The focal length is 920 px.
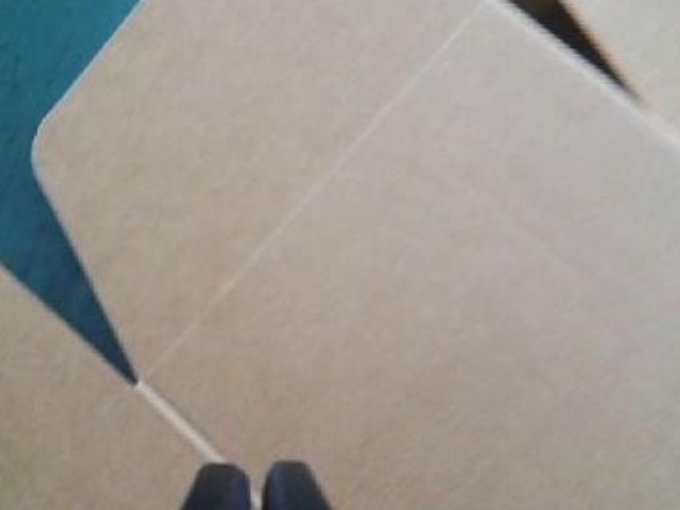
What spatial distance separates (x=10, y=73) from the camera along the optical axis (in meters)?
0.40

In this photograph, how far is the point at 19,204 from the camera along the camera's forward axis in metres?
0.38

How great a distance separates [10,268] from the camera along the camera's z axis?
1.208ft

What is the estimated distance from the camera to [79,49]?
0.40 meters
